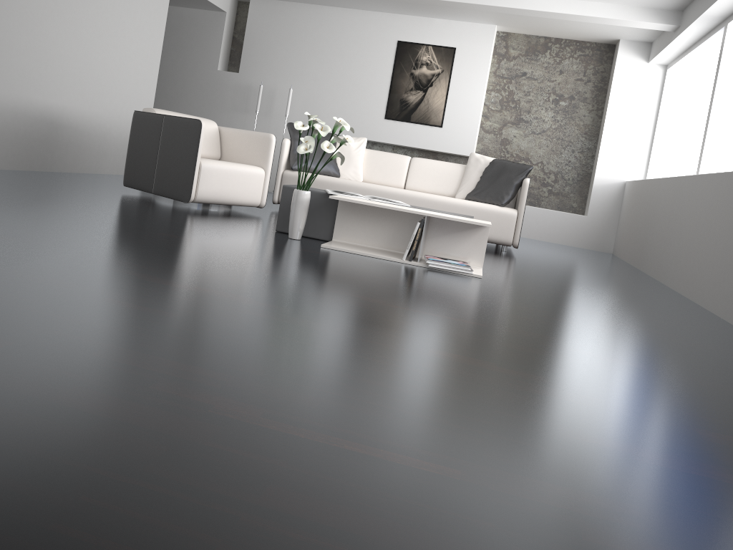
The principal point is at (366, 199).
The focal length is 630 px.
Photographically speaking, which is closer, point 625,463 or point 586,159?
point 625,463

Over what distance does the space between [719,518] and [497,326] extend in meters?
1.29

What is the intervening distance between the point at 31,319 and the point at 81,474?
2.57 ft

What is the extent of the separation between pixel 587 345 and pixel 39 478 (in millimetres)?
1949

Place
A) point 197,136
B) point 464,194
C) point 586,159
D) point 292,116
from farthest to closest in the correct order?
point 292,116 > point 586,159 > point 464,194 > point 197,136

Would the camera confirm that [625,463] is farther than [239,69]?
No

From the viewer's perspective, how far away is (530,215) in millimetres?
7650

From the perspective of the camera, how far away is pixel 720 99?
527 cm

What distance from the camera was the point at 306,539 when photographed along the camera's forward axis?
864 mm

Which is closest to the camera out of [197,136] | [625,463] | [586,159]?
[625,463]

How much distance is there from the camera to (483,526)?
38.4 inches

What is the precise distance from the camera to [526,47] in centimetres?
791

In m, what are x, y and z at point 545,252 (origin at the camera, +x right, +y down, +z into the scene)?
(1.72, 0.51, 6.08)

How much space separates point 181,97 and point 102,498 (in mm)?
8264

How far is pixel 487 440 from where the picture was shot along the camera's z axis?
1.31 m

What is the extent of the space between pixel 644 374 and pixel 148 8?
6286mm

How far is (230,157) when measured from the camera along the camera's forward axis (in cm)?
534

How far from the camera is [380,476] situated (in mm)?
1077

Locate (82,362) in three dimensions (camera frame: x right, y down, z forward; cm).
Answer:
(-61, 35, 136)

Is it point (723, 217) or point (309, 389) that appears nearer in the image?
point (309, 389)

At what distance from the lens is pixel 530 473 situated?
119 centimetres

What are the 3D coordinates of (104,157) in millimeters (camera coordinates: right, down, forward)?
(-2694, -434, 6489)

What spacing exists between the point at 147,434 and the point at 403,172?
515cm
